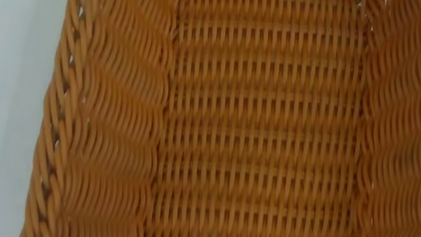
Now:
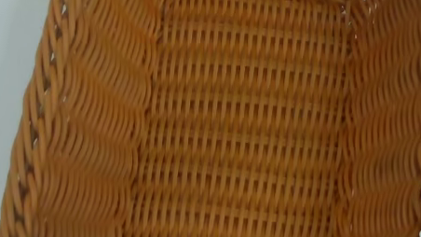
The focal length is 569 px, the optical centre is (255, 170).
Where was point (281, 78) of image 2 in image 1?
[298, 73]
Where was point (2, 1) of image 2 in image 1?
[21, 3]
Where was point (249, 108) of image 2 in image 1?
[266, 104]
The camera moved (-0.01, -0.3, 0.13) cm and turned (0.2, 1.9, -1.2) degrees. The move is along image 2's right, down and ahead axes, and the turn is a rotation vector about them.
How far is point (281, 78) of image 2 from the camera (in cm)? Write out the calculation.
Match in image 1: (298, 73)
Lens distortion: small
With the camera's turn undone = (298, 73) rotated by (-0.2, -1.9, 1.2) degrees = (281, 76)
Parallax in y = 76 - 78 = -2 px, too small to triangulate
Depth: about 39.3 cm
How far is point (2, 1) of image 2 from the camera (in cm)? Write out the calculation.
Match in image 1: (21, 3)
Lens distortion: small
With the camera's turn undone = (21, 3) rotated by (-0.2, -1.9, 1.2) degrees = (2, -2)
Parallax in y = -2 - 1 = -3 px, too small to triangulate
Depth: about 43.1 cm
